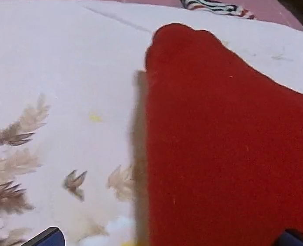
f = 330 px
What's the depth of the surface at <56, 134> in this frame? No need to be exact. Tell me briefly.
23 cm, roughly.
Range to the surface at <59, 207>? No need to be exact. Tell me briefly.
Roughly 19 cm from the viewpoint.
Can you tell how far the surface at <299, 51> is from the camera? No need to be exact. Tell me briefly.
37 cm from the camera.
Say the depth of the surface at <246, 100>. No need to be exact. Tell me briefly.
Roughly 22 cm from the viewpoint.
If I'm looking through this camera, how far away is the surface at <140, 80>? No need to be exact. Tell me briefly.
Maybe 29 cm.
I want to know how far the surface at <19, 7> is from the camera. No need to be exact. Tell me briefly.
Around 34 cm.
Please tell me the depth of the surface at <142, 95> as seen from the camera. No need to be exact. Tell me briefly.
27 cm or so.
